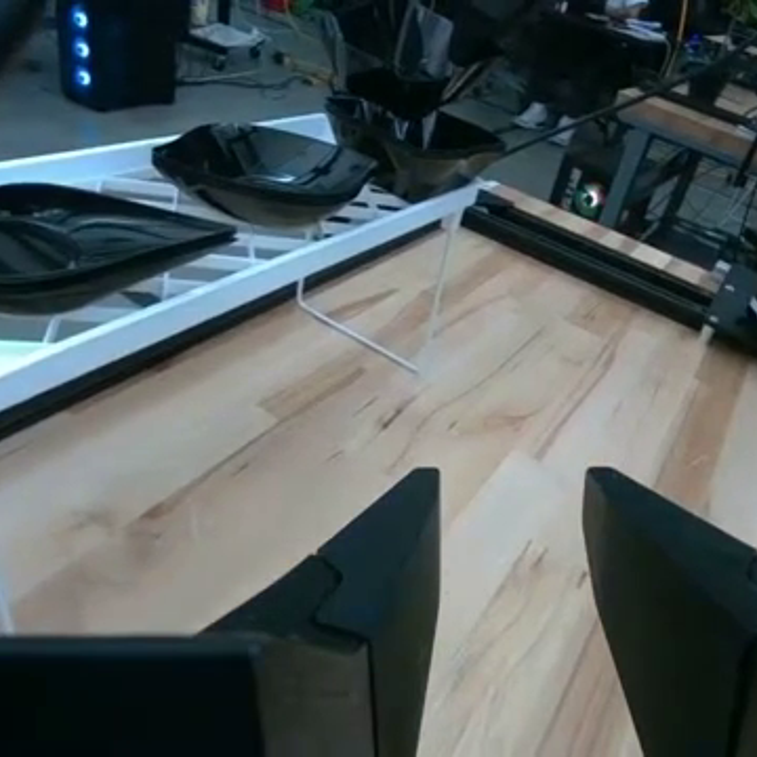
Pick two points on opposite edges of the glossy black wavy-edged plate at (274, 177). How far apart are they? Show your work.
True size: about 9.4 cm
Opposite edges: (156, 149), (354, 199)
Size in the image = sqrt((354 - 156)^2 + (199 - 149)^2) = 204 px
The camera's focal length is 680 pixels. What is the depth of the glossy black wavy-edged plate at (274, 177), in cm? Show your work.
Depth = focal length * true size / size in the image = 680 * 9.4 / 204 = 31.3 cm
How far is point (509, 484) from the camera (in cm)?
44.7
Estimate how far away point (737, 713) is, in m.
0.06
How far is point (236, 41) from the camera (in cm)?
420.5
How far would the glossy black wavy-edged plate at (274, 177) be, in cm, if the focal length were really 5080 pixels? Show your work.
Depth = focal length * true size / size in the image = 5080 * 9.4 / 204 = 234.1 cm
